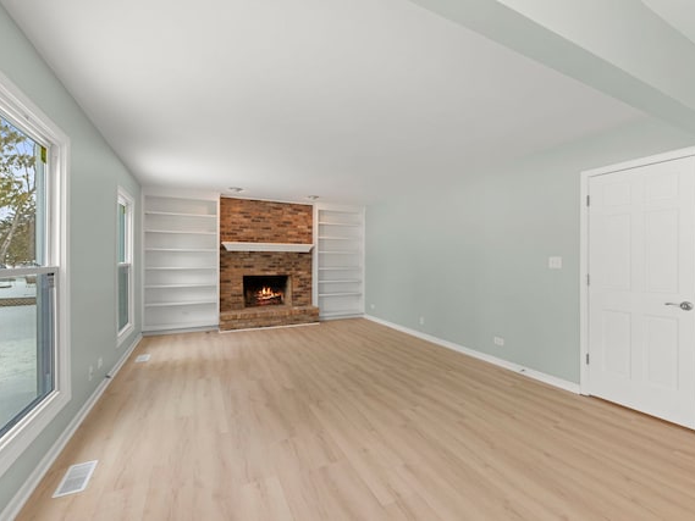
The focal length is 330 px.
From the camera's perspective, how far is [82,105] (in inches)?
101

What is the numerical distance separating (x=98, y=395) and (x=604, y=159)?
5.14m

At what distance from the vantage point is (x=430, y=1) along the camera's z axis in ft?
3.51

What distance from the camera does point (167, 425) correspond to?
2560 mm

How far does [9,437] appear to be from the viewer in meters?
1.68

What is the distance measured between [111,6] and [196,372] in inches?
132

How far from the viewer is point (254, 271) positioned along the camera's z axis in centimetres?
645

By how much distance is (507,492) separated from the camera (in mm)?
1823

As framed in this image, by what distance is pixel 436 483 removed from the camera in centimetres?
189

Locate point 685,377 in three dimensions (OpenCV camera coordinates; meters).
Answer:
(2.62, 0.91, 2.54)

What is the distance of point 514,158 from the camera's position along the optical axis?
12.5 ft

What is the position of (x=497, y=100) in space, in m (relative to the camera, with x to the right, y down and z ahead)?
(1.10, -1.17, 2.40)

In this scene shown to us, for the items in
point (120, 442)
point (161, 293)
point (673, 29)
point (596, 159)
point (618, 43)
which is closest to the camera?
point (618, 43)

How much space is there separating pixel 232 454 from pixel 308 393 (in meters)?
1.07

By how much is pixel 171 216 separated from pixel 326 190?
2796mm

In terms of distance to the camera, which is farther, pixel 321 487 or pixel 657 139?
pixel 657 139

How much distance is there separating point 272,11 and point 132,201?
13.4 feet

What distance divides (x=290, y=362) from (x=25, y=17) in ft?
11.8

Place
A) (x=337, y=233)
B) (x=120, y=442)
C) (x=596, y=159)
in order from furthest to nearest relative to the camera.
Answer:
(x=337, y=233), (x=596, y=159), (x=120, y=442)

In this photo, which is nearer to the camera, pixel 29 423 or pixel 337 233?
pixel 29 423

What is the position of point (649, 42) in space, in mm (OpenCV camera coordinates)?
(1444, -1047, 1571)

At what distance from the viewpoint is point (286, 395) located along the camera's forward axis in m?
3.11

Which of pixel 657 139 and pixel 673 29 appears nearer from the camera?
pixel 673 29
